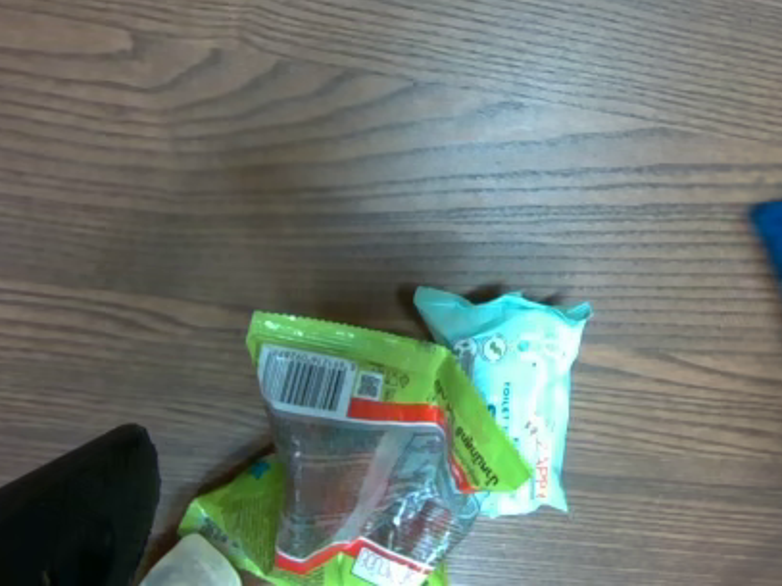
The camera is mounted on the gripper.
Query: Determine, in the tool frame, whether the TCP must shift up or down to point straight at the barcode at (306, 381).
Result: To aim directly at the barcode at (306, 381), the end effector must shift, in its own frame, down.
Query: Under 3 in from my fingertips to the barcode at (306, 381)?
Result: no
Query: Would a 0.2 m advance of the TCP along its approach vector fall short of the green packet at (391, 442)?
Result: no
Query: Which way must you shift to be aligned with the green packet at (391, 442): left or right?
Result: It's left for the green packet at (391, 442).
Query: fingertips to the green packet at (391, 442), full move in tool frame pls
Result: Shift 1.4 in to the left, 4.7 in down and 5.0 in forward.
